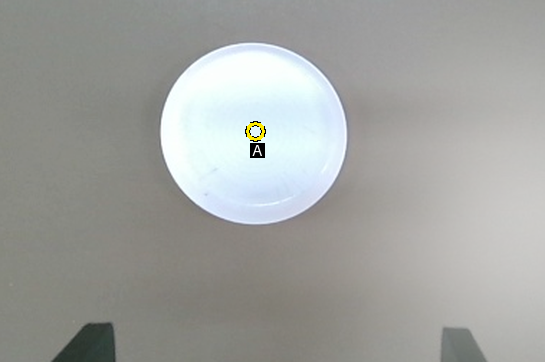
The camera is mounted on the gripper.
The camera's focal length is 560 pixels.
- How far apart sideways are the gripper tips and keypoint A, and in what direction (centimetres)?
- Estimate: 5.1 centimeters to the left.
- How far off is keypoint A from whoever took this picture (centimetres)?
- The depth is 56.6 centimeters.
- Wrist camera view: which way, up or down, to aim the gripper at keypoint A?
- Move the hand up.
